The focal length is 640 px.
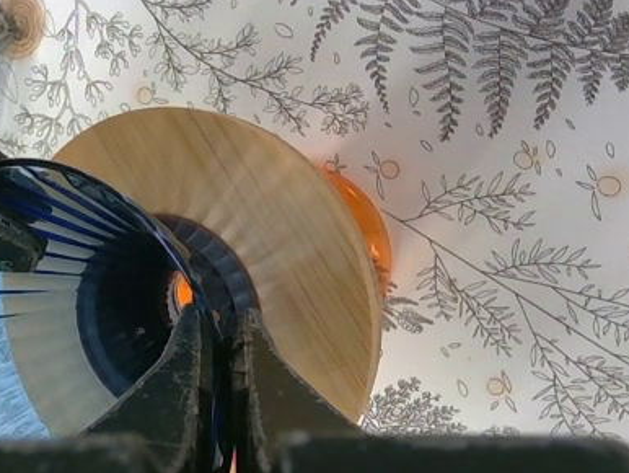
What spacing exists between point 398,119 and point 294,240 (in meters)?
0.147

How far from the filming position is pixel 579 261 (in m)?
0.279

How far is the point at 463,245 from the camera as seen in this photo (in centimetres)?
29.2

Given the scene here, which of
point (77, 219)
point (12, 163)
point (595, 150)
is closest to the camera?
point (12, 163)

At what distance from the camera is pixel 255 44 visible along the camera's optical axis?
31.1cm

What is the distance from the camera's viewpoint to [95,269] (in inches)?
6.97

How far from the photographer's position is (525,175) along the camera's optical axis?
28.2 centimetres

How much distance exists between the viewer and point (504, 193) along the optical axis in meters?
0.285

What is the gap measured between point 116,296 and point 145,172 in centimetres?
3.9

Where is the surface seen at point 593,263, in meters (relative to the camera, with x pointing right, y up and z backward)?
(0.114, -0.011, -0.278)

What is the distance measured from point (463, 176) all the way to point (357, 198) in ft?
0.153

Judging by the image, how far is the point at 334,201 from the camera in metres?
0.160

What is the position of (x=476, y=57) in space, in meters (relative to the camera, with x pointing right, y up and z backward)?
(0.068, 0.076, -0.283)

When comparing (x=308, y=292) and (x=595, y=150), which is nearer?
(x=308, y=292)

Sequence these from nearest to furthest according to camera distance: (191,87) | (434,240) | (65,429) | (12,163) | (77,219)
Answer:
(12,163) < (77,219) < (65,429) < (434,240) < (191,87)

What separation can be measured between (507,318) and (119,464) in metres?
0.275

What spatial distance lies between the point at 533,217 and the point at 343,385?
0.153m

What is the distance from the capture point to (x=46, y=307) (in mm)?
175

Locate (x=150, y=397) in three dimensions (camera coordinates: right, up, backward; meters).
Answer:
(-0.024, -0.023, -0.090)

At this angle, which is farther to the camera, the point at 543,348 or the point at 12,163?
the point at 543,348

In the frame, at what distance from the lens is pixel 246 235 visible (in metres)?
0.168

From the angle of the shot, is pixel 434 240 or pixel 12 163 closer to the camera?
pixel 12 163
